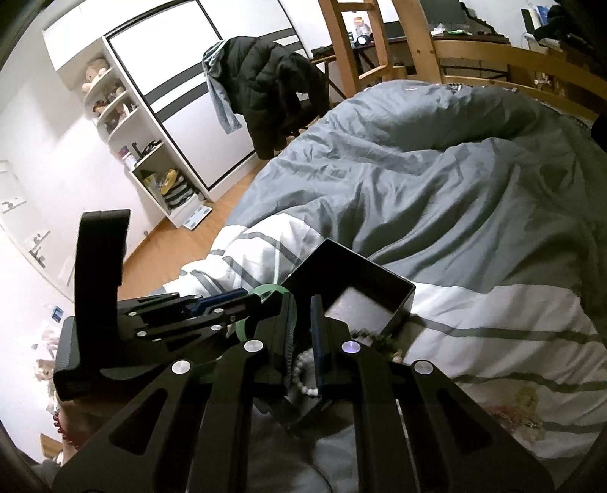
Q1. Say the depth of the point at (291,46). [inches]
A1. 73.4 in

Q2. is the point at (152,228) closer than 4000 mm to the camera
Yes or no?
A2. yes

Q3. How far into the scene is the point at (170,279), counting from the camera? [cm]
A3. 147.9 cm

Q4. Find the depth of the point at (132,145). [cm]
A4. 156.9 cm

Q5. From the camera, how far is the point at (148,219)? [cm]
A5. 206.5 cm

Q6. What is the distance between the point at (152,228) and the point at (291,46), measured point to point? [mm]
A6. 2496 mm

